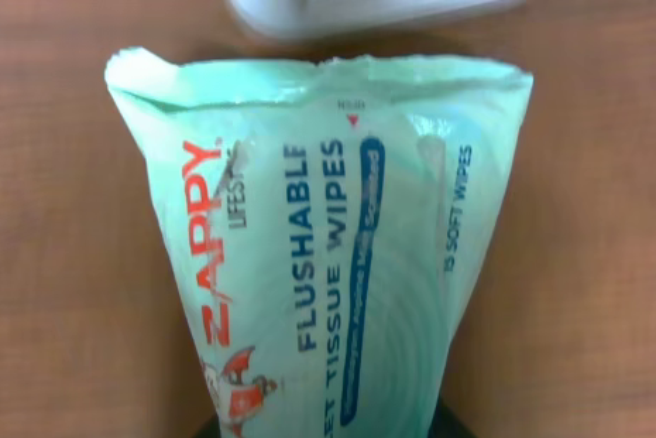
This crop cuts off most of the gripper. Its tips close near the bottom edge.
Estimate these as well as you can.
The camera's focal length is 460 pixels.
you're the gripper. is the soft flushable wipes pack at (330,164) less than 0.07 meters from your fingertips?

yes

